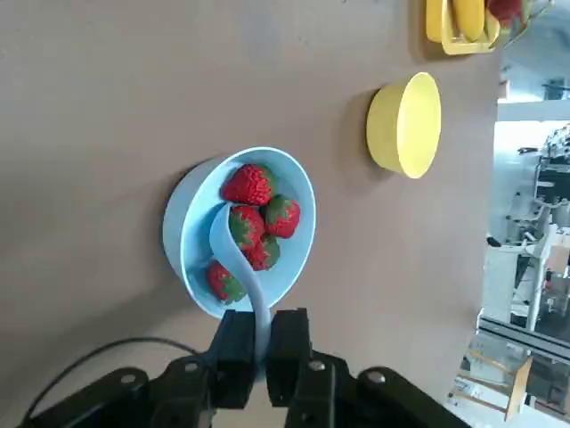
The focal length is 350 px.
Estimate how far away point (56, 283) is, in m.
0.19
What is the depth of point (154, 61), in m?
0.21
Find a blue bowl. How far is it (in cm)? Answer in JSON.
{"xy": [183, 234], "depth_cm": 19.2}
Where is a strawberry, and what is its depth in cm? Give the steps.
Position in the image: (250, 185)
Edges: (227, 180), (272, 187)
Size in pixels = √((272 − 227)² + (187 − 180)²) = 46 px
Physical size ≈ 3.3 cm
Depth = focal length × physical size ÷ size in pixels = 350 × 3.3 ÷ 46 = 25.1 cm
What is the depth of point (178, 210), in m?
0.20
